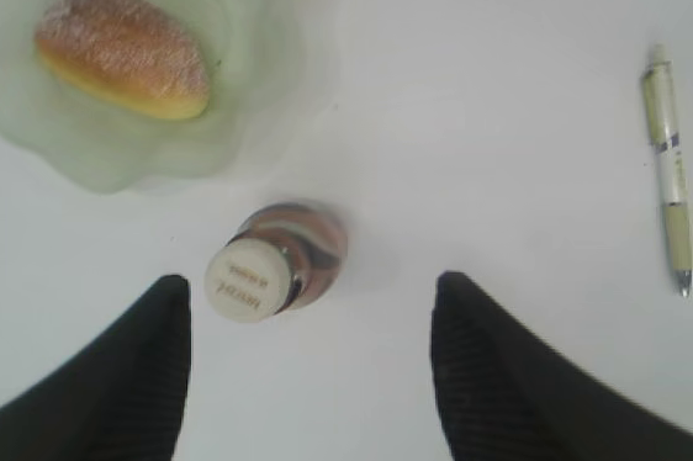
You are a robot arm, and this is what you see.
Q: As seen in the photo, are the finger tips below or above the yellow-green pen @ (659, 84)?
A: Below.
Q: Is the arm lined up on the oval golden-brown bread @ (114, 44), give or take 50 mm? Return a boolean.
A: False
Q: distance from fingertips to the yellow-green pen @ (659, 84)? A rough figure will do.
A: 326 mm.
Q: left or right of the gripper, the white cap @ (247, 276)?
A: Left.
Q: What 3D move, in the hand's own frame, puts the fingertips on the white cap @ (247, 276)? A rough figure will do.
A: Left by 23 mm, then down by 52 mm, then forward by 97 mm.
